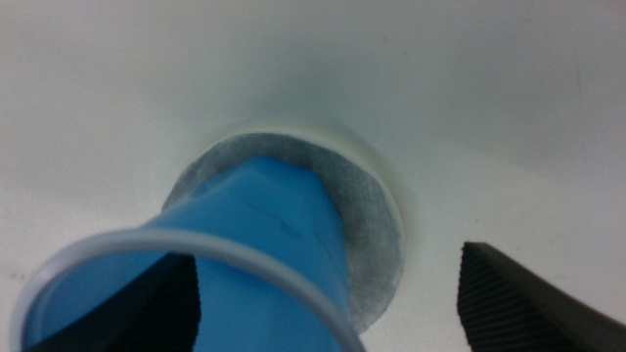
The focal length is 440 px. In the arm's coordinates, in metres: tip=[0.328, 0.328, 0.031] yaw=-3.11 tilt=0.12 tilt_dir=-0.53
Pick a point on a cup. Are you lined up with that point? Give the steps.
Cup: pixel (269, 220)
Going straight down, the gripper lands at: (339, 250)
Error right in the picture ≈ -0.022 m
Error up in the picture ≈ 0.012 m
Picture right, in the arm's axes = (cos(yaw), sin(yaw)) = (cos(-3.11), sin(-3.11)) = (-1.000, -0.032)
Picture up, in the arm's axes = (-sin(yaw), cos(yaw)) = (0.032, -1.000)
Move = error right × picture right + error up × picture up = -0.022 × (-1.000, -0.032) + 0.012 × (0.032, -1.000) = (0.022, -0.011) m
New position = tip + move = (0.328, 0.328) + (0.022, -0.011) = (0.350, 0.317) m
Distance to move = √(0.022² + (-0.011)²) = 0.025 m
Lined up (within 0.02 m)? 0.025 ≥ 0.02, so no
